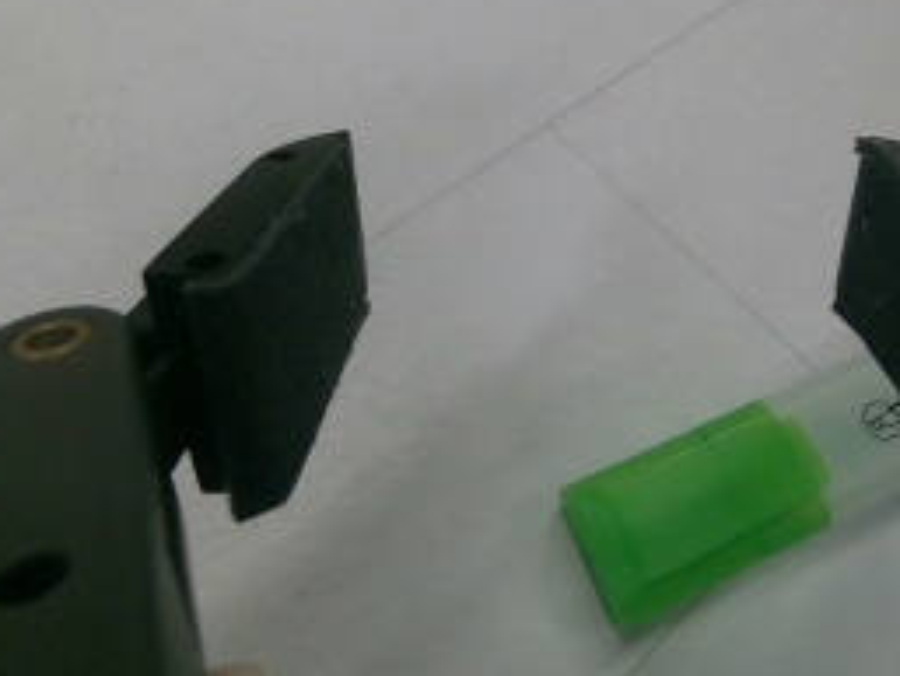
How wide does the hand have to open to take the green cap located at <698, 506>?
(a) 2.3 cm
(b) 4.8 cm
(a)
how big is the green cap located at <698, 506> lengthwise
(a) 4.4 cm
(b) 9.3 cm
(a)
